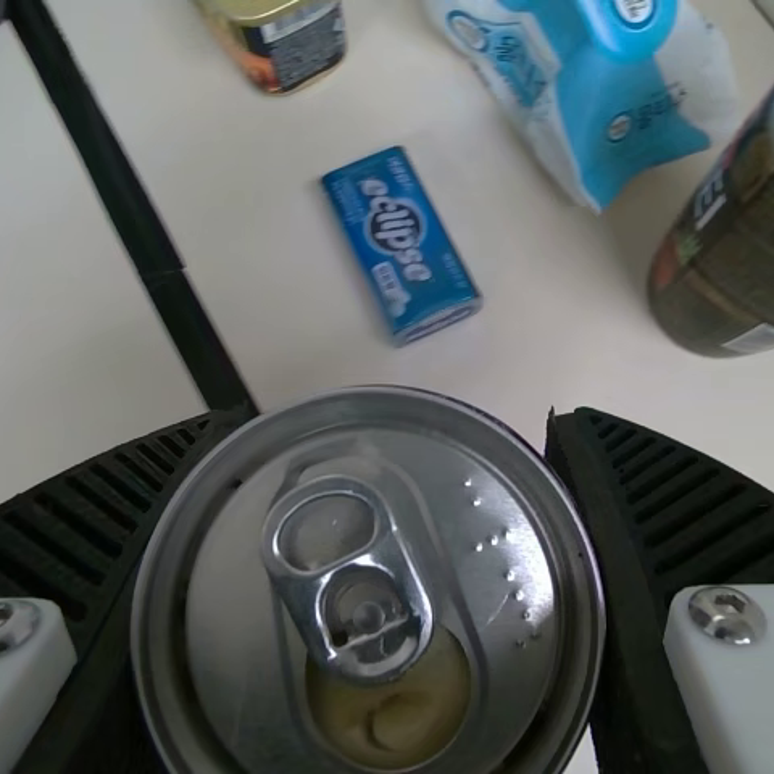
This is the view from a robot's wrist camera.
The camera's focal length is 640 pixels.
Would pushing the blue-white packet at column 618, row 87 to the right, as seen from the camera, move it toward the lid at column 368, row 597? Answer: No.
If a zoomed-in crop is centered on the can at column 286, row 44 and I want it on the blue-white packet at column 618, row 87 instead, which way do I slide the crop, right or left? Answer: Right.
